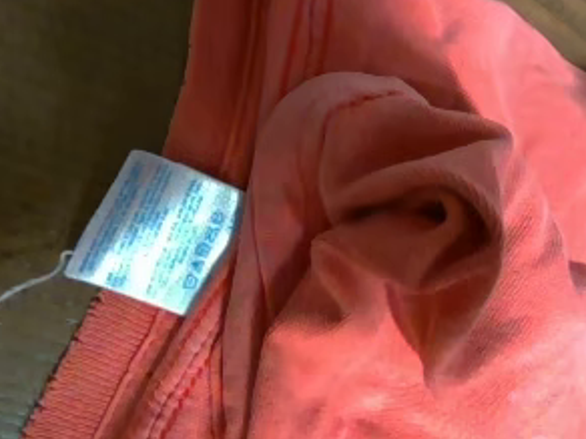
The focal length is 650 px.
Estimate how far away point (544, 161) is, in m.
0.19
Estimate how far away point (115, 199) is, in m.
0.14
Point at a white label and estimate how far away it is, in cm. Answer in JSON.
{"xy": [161, 225], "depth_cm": 14.0}
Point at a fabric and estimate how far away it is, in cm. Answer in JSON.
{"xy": [514, 287], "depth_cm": 13.6}
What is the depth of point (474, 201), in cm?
13.1
